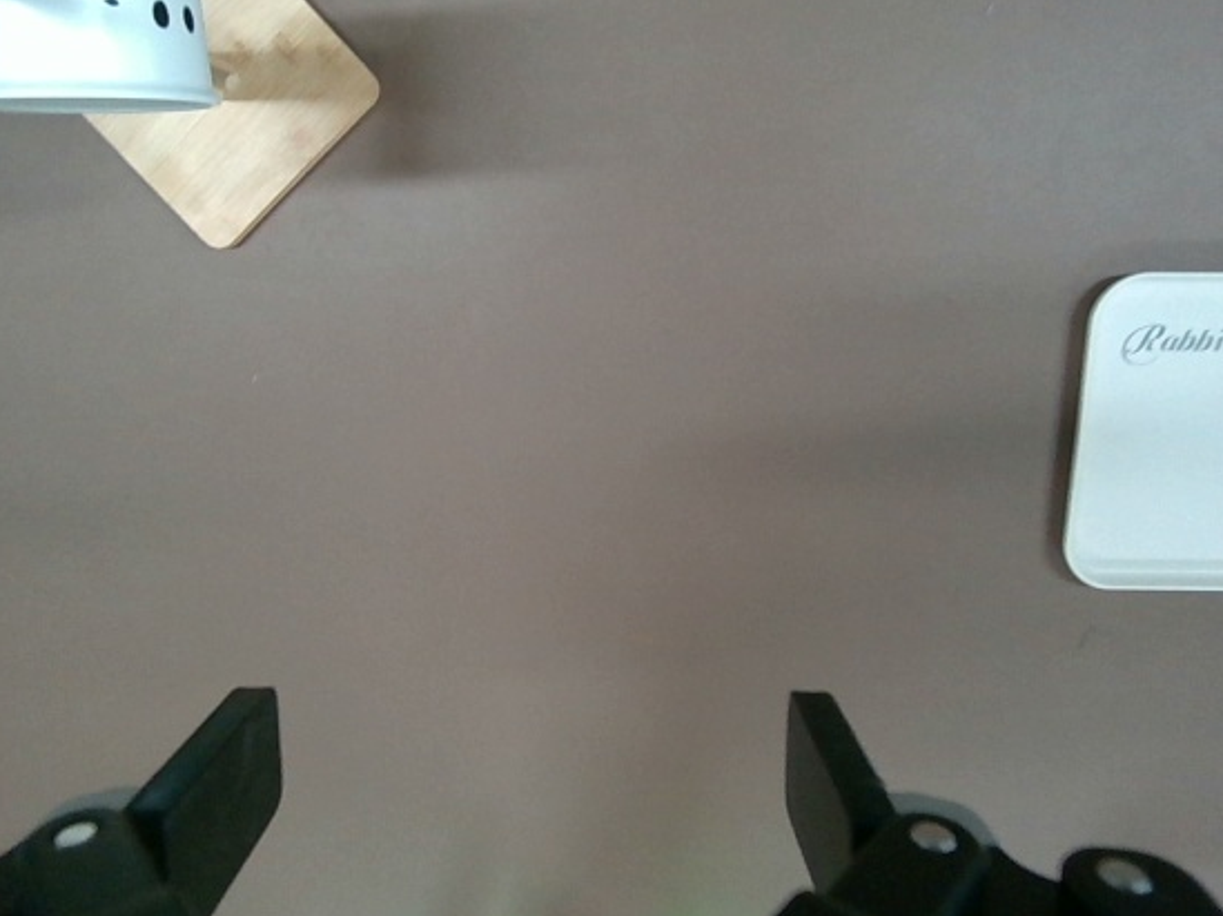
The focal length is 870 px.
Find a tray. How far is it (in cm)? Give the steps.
Position in the image: (1186, 424)
Edge pixels: (1177, 273), (1177, 591)
Apparent size = 591 − 273 = 318 px
Real size ≈ 22.5 cm
Distance from the camera = focal length × real size / apparent size = 870 × 22.5 / 318 = 61.6 cm
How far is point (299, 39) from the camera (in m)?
0.559
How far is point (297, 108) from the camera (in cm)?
56.8
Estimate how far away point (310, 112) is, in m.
0.568
